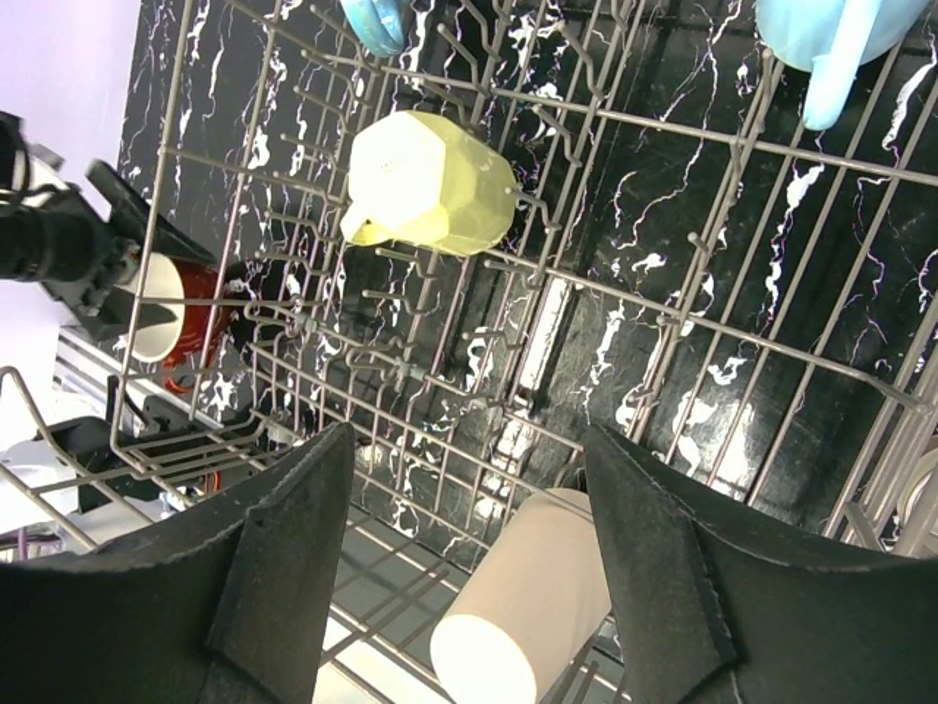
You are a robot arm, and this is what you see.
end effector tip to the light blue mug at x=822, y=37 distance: 27.5 cm
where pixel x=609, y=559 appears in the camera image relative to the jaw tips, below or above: below
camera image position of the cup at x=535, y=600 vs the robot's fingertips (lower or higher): lower
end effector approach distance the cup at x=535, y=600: 1.3 cm
